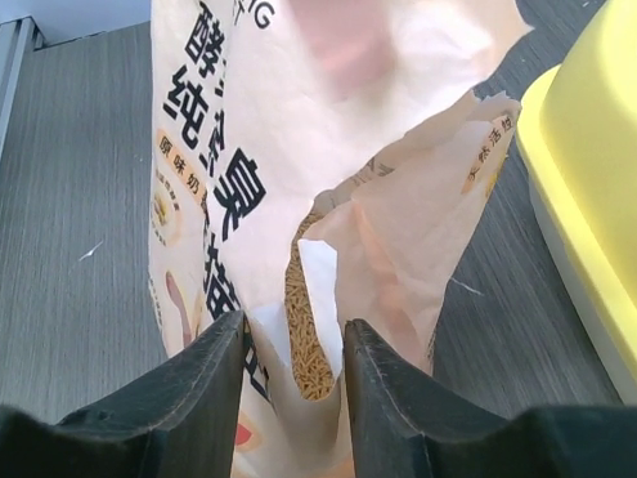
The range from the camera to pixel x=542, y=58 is 0.462 m.
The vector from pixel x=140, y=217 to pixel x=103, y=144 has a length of 0.108 m.
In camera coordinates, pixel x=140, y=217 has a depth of 0.419 m.
